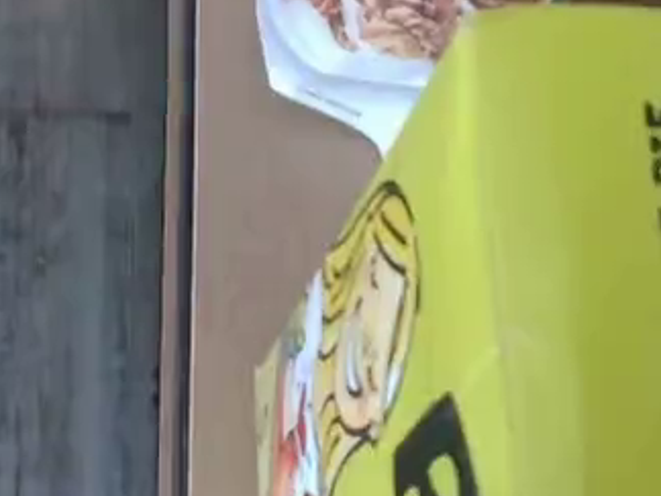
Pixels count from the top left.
Question: I'm checking: the green box near column 629, row 413 further than 24 cm from the camera?
A: Yes
B: No
Answer: B: No

Question: How far is pixel column 337, row 227 from me, looking through this camera?
A: 29.2 cm
B: 56.8 cm
C: 15.0 cm
D: 110.7 cm
Answer: A: 29.2 cm

Question: Compute the depth of pixel column 43, row 74 in camera coordinates.
A: 170.0 cm
B: 109.5 cm
Answer: B: 109.5 cm

Question: Please give distance of the green box near column 629, row 413 from pixel column 233, row 468.
A: 34.5 cm
B: 74.9 cm
C: 15.9 cm
Answer: C: 15.9 cm

